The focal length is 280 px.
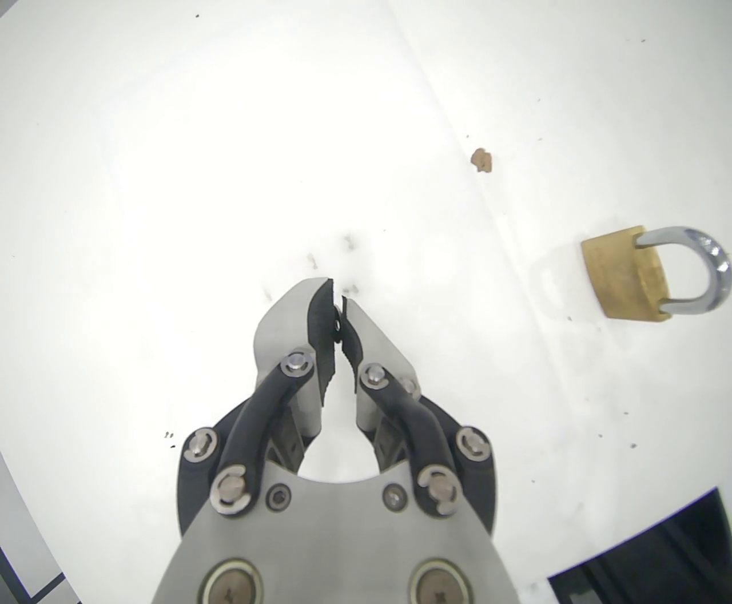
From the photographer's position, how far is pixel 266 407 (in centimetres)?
7.4

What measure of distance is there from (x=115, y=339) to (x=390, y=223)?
0.630ft

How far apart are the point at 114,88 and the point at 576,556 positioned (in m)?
0.428

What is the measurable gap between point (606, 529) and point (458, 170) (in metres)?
0.232

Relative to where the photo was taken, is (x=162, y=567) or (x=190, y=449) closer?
(x=190, y=449)

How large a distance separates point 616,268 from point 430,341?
9.7 centimetres

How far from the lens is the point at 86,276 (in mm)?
177

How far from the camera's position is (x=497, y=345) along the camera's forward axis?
0.497 ft

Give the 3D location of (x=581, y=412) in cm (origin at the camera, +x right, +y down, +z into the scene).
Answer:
(13.4, 6.1, 14.8)

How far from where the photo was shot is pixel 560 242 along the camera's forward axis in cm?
14.8

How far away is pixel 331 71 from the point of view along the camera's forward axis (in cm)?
15.7

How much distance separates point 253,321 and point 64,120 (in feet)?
0.675

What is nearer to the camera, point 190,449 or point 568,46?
point 190,449

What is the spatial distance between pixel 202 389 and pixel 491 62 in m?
0.260

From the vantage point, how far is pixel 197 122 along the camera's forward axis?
0.545ft

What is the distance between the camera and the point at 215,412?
0.552 feet

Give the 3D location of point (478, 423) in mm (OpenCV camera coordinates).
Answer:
(75, 67, 153)

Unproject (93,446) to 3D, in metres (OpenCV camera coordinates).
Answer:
(-0.177, 0.099, 0.178)

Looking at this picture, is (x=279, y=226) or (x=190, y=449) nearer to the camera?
(x=190, y=449)

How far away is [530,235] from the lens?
14.9cm

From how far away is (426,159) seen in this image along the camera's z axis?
153 millimetres
